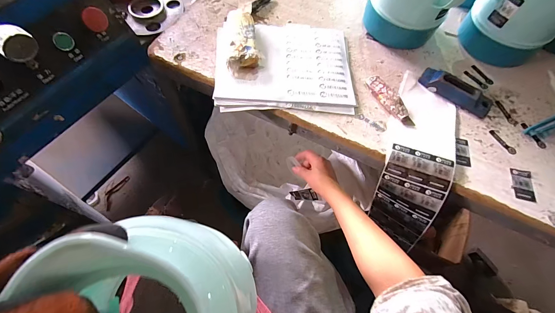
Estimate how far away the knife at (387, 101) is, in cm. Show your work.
Opposite edges: (368, 77), (413, 125)
Physical size across the view ≈ 12.0 cm
Apparent size = √((413 - 368)² + (125 - 77)²) = 66 px
Focal length ≈ 280 px
Depth = focal length · physical size / apparent size = 280 · 12.0 / 66 = 50.9 cm
